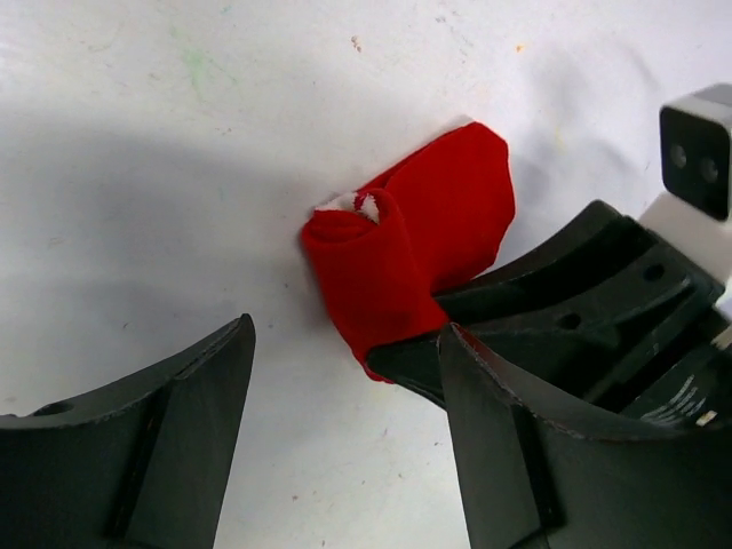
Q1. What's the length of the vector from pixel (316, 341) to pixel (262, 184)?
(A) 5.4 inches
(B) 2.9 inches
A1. (B) 2.9 inches

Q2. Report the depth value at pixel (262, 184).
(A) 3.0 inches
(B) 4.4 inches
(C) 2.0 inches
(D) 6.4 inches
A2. (D) 6.4 inches

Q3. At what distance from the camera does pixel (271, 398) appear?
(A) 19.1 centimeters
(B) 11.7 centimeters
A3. (A) 19.1 centimeters

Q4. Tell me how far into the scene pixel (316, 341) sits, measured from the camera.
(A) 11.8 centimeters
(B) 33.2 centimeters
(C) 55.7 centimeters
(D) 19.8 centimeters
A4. (D) 19.8 centimeters

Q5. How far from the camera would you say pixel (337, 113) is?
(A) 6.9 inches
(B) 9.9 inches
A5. (A) 6.9 inches

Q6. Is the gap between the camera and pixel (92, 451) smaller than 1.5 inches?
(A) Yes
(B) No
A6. (B) No

